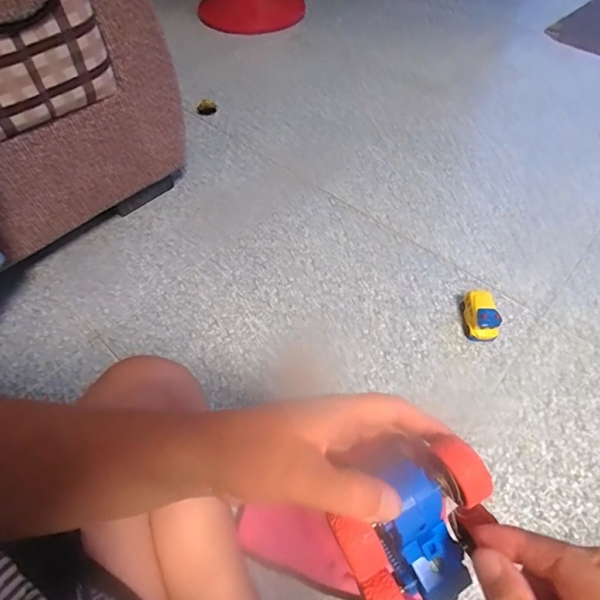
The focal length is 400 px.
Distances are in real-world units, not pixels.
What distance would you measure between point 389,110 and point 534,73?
63.3cm

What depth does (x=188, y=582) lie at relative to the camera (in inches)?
18.27

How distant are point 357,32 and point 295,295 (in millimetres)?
1407

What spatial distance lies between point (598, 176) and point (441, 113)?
464 mm

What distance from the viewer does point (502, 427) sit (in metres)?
0.654

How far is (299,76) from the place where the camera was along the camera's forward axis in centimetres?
137.1

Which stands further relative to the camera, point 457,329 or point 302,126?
point 302,126

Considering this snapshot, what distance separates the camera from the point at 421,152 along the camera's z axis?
1.101 meters

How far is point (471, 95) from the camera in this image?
4.239ft

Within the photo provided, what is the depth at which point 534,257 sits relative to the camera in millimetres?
876

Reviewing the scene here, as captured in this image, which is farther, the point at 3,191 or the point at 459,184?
the point at 459,184

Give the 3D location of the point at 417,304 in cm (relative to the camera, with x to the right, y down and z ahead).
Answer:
(23.5, 0.9, 79.3)

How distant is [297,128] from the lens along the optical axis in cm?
117.8

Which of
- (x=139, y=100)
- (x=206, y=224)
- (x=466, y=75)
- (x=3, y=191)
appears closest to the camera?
(x=3, y=191)

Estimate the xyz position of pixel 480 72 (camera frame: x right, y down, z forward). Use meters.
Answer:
(0.643, -0.807, 1.404)

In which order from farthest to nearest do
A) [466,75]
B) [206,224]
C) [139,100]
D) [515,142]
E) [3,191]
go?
[466,75]
[515,142]
[206,224]
[139,100]
[3,191]

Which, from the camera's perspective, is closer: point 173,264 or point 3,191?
point 3,191

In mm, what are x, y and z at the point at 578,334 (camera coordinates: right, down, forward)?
(535, 67, 759)

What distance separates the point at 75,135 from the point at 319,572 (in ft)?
2.670

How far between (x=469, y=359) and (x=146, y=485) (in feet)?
2.043

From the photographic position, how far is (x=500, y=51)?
59.48 inches

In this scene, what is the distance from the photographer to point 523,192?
1.008 meters

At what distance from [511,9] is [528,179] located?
4.070 feet
